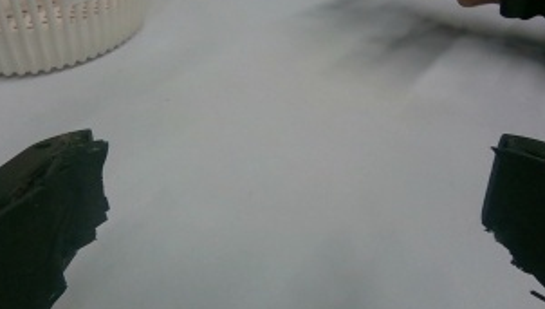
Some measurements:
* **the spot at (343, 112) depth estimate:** 0.256 metres
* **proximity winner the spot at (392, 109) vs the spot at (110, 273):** The spot at (110, 273)
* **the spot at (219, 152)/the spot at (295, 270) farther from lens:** The spot at (219, 152)
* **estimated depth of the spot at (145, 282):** 0.156 metres
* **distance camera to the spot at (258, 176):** 0.205 metres
